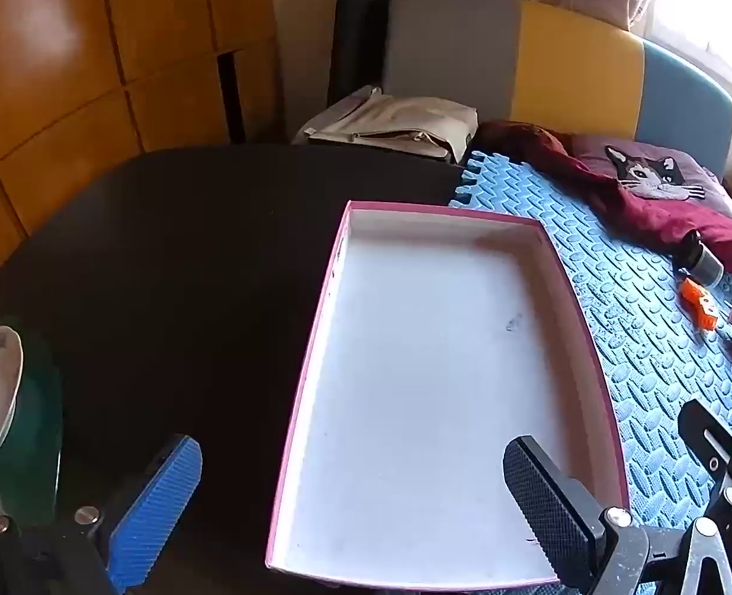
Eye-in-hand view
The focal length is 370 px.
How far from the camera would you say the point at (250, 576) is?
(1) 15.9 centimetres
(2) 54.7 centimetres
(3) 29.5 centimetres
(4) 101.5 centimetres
1

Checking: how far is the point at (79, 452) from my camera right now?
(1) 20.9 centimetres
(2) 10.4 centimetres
1

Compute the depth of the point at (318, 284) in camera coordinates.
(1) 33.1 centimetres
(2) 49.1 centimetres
1

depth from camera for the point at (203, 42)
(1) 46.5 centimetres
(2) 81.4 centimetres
2

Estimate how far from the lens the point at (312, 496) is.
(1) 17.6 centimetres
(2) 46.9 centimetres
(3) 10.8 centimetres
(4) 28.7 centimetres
1

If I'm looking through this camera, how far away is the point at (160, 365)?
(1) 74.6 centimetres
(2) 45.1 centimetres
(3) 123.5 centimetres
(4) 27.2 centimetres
4

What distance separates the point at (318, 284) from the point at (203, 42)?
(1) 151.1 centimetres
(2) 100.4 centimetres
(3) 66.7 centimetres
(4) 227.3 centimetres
2

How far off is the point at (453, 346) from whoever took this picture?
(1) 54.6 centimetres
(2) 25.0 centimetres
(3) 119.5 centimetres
2

